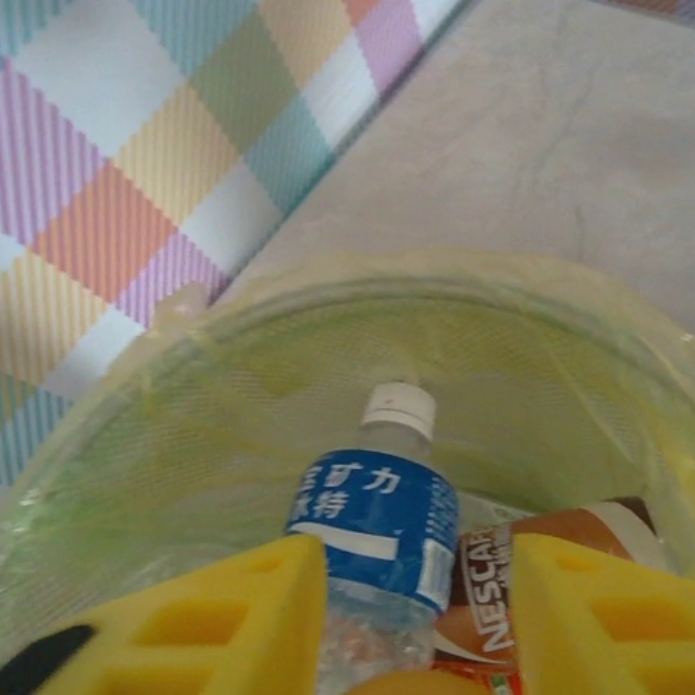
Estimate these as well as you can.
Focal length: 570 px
Input: If this photo were printed on thin paper and viewed through the back against a light, would the brown Nescafe bottle at (487,591) appear to the left or right of the blue-labelled bottle at (378,527)?
Output: left
Input: Moving the center of a region of interest from the blue-labelled bottle at (378,527) over to the brown Nescafe bottle at (487,591), is the horizontal move to the right or left?
Output: right
